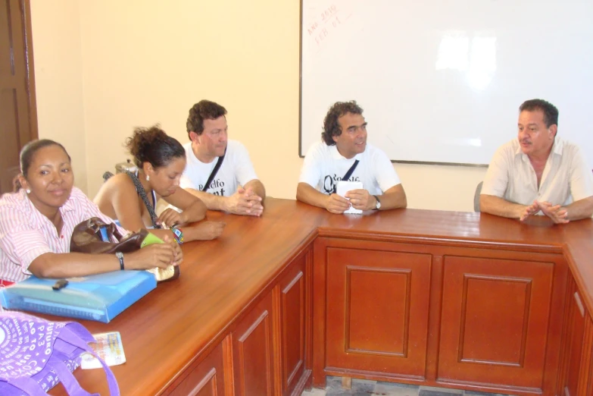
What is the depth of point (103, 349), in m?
1.329
